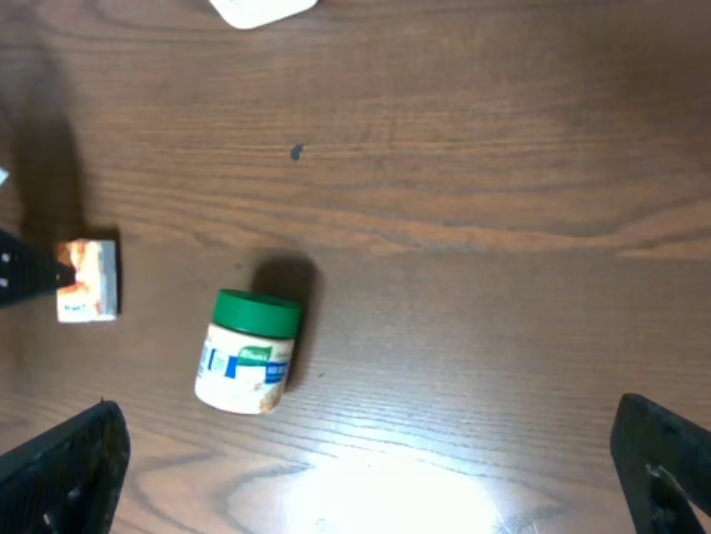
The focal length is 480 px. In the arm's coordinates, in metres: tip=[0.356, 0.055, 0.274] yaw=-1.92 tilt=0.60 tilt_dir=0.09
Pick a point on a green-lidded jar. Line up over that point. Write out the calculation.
Green-lidded jar: pixel (255, 319)
Where the gripper would land: (465, 350)
Gap right in the image: about -0.145 m
Gap up in the image: about 0.022 m
Image right, in the arm's axes = (cos(yaw), sin(yaw)) = (cos(-1.92), sin(-1.92)) = (-0.342, -0.940)
Image up, in the arm's axes = (-sin(yaw), cos(yaw)) = (0.940, -0.342)
Move = gap right * image right + gap up * image up = -0.145 * (-0.342, -0.940) + 0.022 * (0.940, -0.342) = (0.070, 0.129) m
Goal = tip + move = (0.356, 0.055) + (0.070, 0.129) = (0.426, 0.184) m
Distance to move = sqrt(0.070^2 + 0.129^2) = 0.147 m
Lined up before the move (within 0.02 m)? 0.147 >= 0.02, so no
